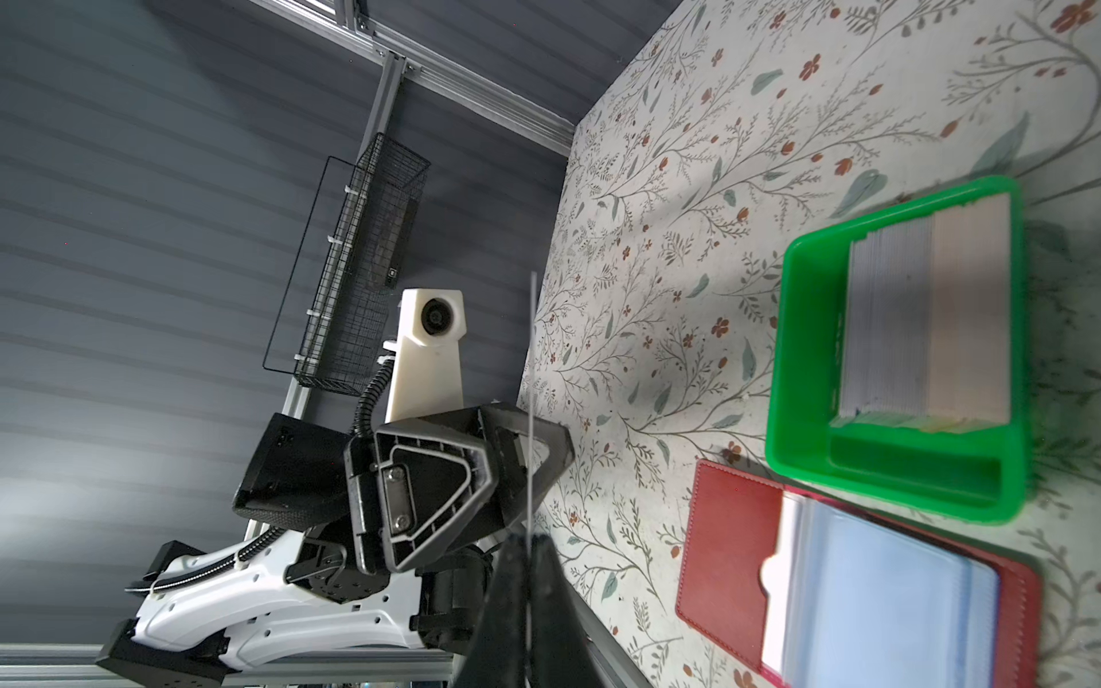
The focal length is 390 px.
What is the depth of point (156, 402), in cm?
59.9
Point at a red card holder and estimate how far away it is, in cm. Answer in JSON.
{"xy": [736, 500], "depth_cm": 25.7}
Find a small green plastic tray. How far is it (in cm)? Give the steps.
Pixel: (961, 476)
Edges: (898, 205), (898, 503)
Size in the image = 503 - 205 = 298 px
Physical size ≈ 12.9 cm
Depth = focal length * physical size / size in the image = 390 * 12.9 / 298 = 16.9 cm
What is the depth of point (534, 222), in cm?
83.5
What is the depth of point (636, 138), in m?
0.54
